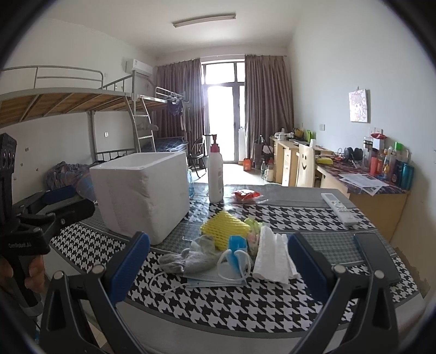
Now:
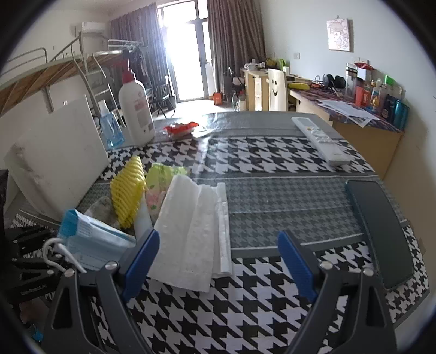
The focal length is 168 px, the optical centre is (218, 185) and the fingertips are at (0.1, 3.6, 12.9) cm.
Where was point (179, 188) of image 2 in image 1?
[267, 233]
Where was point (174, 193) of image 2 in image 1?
[265, 235]
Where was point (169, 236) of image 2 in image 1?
[267, 256]
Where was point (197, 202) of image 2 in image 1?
[276, 242]
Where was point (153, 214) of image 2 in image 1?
[254, 246]
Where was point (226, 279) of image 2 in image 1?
[295, 279]
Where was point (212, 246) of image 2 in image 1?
[287, 263]
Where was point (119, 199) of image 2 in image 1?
[219, 237]
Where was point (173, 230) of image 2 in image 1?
[269, 253]
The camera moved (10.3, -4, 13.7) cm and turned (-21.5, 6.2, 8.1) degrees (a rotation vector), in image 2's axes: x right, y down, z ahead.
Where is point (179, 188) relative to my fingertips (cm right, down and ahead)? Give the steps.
In image 1: (267, 233)
Lens distortion: too large to triangulate
Estimated depth ~ 17.6 cm
Right of the camera = (x - centre x) * depth / focal length = (179 - 218) * 17.6 / 168 = -4.1 cm
Down from the camera = (y - centre y) * depth / focal length = (188 - 185) * 17.6 / 168 = 0.3 cm
From the fingertips = (right, down, depth) - fingertips = (-4.1, 0.3, 17.6) - (0.1, 3.6, 12.9) = (-4.2, -3.3, 4.7) cm
Between the fingers? no
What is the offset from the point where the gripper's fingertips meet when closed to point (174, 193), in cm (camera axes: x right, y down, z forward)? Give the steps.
In image 1: (265, 235)
Lens distortion: too large to triangulate
Estimated depth ~ 17.0 cm
Right of the camera = (x - centre x) * depth / focal length = (174 - 218) * 17.0 / 168 = -4.5 cm
Down from the camera = (y - centre y) * depth / focal length = (193 - 185) * 17.0 / 168 = 0.8 cm
From the fingertips = (right, down, depth) - fingertips = (-4.5, 0.8, 17.0) - (0.1, 3.6, 12.9) = (-4.6, -2.8, 4.1) cm
Between the fingers? no
